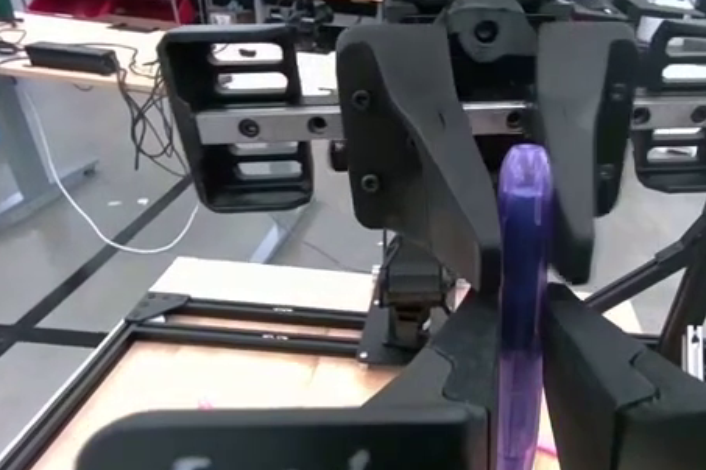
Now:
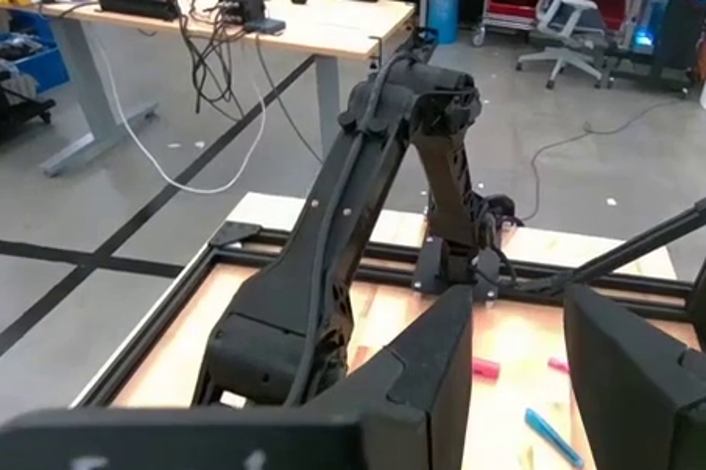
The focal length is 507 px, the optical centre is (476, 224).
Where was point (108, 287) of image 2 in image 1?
[28, 362]
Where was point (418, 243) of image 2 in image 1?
[365, 307]
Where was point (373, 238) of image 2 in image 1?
[314, 304]
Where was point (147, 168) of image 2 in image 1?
[82, 228]
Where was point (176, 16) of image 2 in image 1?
[114, 70]
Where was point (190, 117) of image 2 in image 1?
[131, 174]
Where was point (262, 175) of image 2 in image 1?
[210, 231]
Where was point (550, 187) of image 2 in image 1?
hidden
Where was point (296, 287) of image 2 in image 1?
moved
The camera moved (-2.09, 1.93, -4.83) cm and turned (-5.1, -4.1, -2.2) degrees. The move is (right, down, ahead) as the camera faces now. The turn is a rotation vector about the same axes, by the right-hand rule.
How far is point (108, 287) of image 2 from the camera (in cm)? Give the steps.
Match in image 1: (28, 362)
Lens distortion: small
With the camera's turn undone = (28, 362) rotated by (5.1, 4.1, 2.2) degrees = (92, 293)
Parallax in x = 92 - 108 = -16 px
Pixels from centre = 92 - 476 = -384 px
Depth = (focal length × move right - pixels from centre × move ahead) / parallax = (507 × (-2.09) - (-384) × (-4.83)) / (-16) = (-1059.63 - 1854.72) / (-16) = -2914.35 / (-16) = 182.1 cm
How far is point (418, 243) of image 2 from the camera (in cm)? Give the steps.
Match in image 1: (365, 307)
Lens distortion: small
With the camera's turn undone = (365, 307) rotated by (5.1, 4.1, 2.2) degrees = (401, 257)
Parallax in x = 401 - 418 = -17 px
Pixels from centre = 401 - 476 = -75 px
Depth = (focal length × move right - pixels from centre × move ahead) / parallax = (507 × (-2.09) - (-75) × (-4.83)) / (-17) = (-1059.63 - 362.25) / (-17) = -1421.88 / (-17) = 83.6 cm
